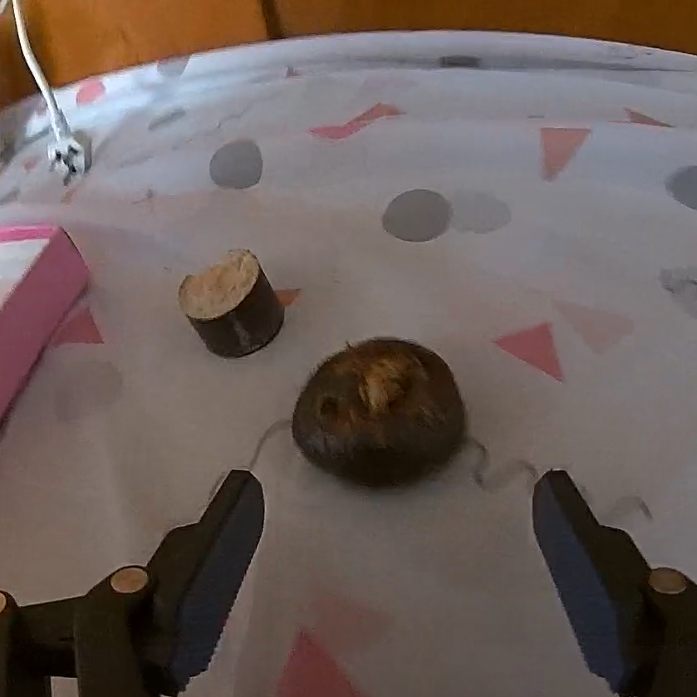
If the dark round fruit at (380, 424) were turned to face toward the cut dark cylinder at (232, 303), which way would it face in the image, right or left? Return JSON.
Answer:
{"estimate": "left"}
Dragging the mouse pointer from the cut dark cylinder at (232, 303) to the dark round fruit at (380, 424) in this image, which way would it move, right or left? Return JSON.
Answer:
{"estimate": "right"}
